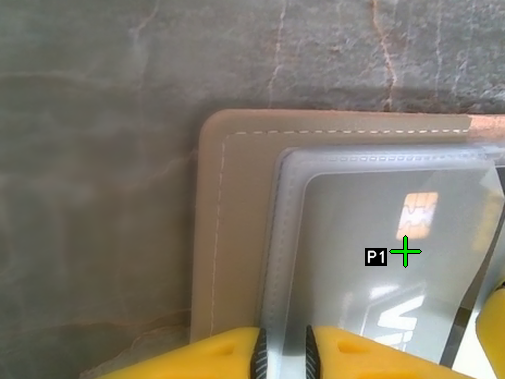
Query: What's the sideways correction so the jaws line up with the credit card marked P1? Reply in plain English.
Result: Roughly 2.8 centimetres right for the credit card marked P1.
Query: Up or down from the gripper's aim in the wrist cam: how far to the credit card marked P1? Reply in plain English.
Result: You need 1.5 centimetres up.
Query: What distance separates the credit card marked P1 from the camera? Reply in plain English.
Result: Its depth is about 10.0 centimetres.
